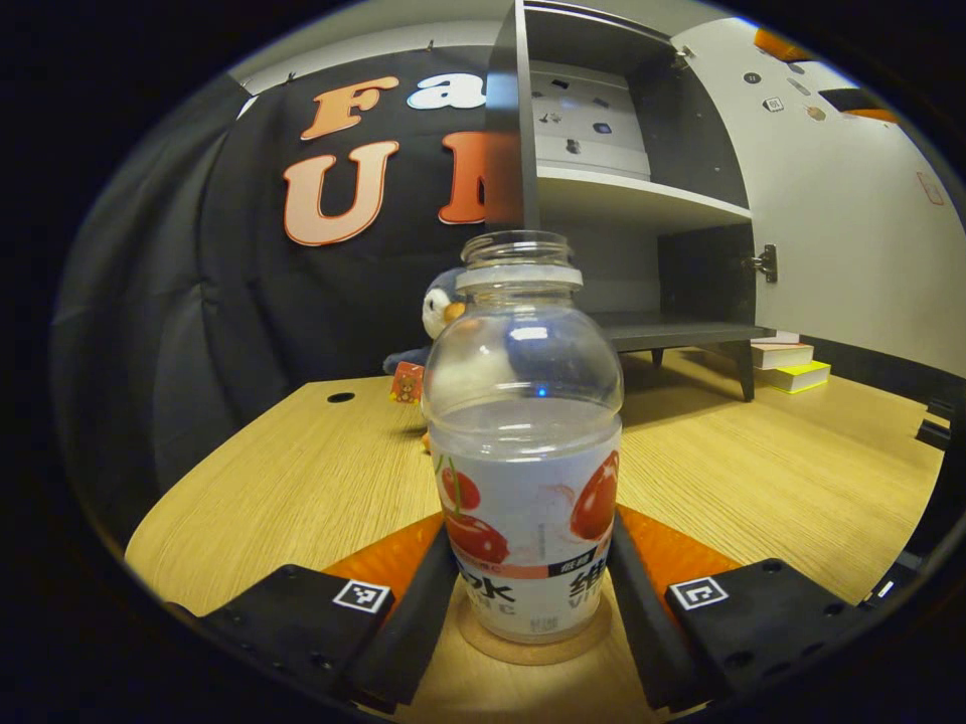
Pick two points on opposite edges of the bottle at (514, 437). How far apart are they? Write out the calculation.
True size ≈ 5.9 cm
Endpoints: (428, 435), (620, 440)
Apparent size = √((620 - 428)² + (440 - 435)²) = 192 px
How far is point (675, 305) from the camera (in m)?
0.573
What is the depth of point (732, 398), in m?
0.450
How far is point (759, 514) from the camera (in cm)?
19.3
